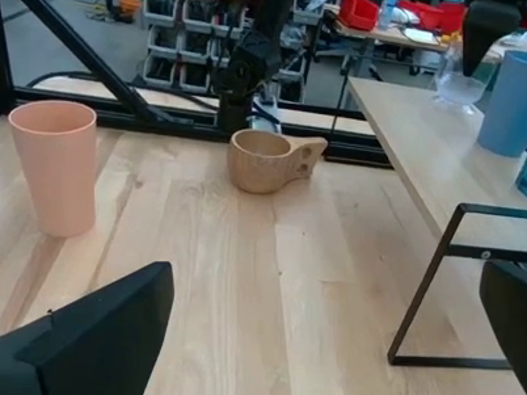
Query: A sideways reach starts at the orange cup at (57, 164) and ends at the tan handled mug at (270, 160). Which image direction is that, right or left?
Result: right
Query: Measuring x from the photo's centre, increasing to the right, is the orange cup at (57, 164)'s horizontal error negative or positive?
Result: negative
